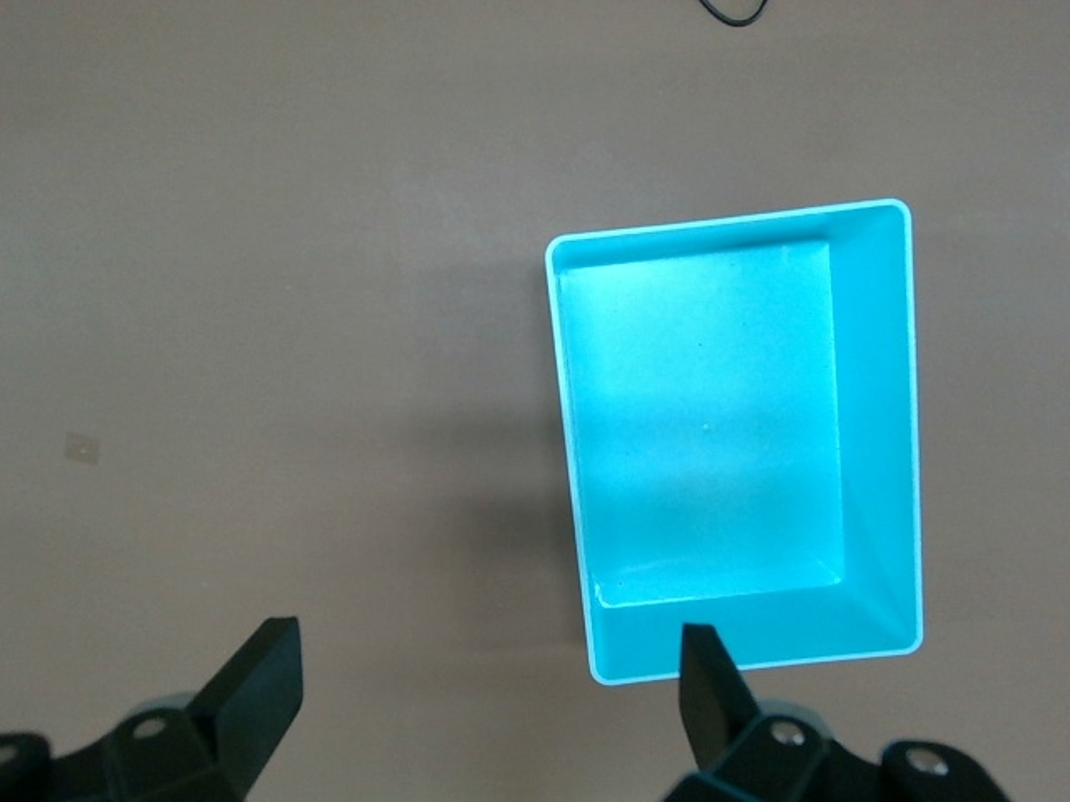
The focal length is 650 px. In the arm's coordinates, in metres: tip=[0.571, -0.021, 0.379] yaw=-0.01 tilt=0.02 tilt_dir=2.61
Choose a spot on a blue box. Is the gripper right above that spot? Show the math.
Blue box: pixel (880, 420)
Where the gripper would land: (529, 426)
Offset right in the picture ≈ 0.264 m
Offset up in the picture ≈ 0.012 m
Picture right, in the arm's axes = (cos(yaw), sin(yaw)) = (cos(-0.01), sin(-0.01)) = (1.000, -0.010)
Picture up, in the arm's axes = (-sin(yaw), cos(yaw)) = (0.010, 1.000)
Move = offset right · picture right + offset up · picture up = 0.264 · (1.000, -0.010) + 0.012 · (0.010, 1.000) = (0.264, 0.009) m
Goal = tip + move = (0.571, -0.021) + (0.264, 0.009) = (0.835, -0.012) m
Length of the move = √(0.264² + 0.009²) = 0.264 m
Lined up (within 0.02 m)? 0.264 ≥ 0.02, so no
